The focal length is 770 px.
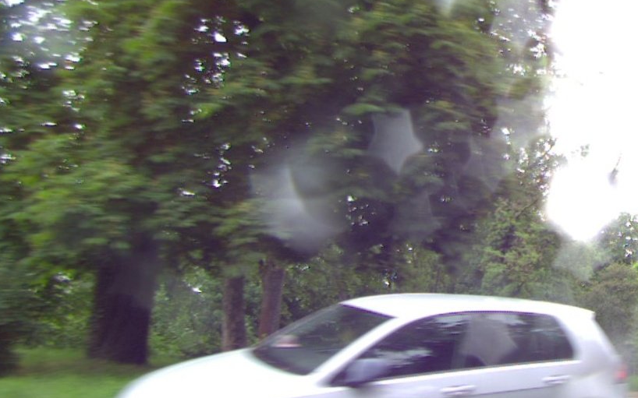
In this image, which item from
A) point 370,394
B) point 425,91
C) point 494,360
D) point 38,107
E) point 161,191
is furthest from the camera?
point 38,107

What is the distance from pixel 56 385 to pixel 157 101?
3.60 m

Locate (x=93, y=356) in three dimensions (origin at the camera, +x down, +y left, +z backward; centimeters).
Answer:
(299, 430, -1588)

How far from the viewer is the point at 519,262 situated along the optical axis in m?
42.7

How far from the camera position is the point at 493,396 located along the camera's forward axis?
5.56 m

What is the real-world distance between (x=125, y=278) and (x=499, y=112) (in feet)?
30.7

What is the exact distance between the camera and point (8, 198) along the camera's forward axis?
12880mm

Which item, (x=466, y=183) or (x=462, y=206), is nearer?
(x=466, y=183)

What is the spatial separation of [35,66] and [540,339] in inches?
454

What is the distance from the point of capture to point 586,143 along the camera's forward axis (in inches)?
1719

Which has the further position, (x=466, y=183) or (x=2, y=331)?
(x=2, y=331)

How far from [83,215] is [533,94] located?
5.87 meters

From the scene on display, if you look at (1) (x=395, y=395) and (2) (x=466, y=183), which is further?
(2) (x=466, y=183)

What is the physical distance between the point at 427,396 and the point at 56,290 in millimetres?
24917

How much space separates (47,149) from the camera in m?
13.1

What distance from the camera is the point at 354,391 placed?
5180mm

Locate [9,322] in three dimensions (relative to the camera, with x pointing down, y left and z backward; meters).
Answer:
(1.80, 4.45, -12.24)

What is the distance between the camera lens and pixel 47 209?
1074cm

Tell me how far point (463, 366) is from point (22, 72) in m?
11.6

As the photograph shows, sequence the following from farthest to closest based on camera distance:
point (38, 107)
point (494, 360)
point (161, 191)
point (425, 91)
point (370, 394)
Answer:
1. point (38, 107)
2. point (161, 191)
3. point (425, 91)
4. point (494, 360)
5. point (370, 394)

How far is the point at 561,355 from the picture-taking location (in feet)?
19.4

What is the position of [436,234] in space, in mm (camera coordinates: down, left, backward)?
(451, -1570, -10110)

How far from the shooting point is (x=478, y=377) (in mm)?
5539
